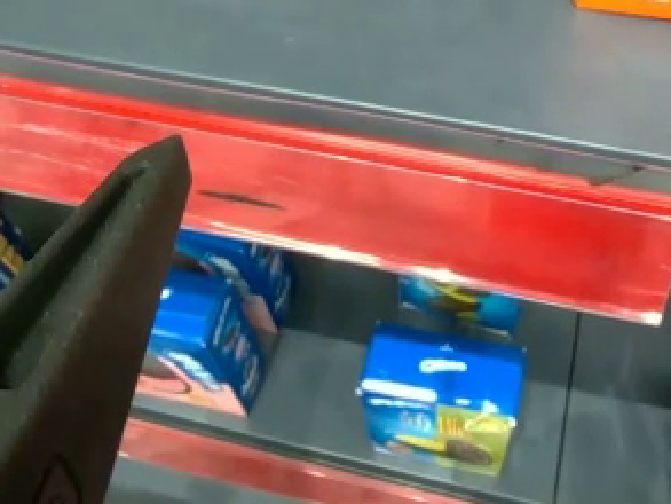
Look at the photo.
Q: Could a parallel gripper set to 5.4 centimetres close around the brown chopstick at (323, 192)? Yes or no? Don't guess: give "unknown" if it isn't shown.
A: unknown
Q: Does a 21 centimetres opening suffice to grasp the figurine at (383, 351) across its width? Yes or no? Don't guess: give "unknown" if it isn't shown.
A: unknown
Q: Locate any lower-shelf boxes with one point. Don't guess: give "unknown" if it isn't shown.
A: (443, 399)
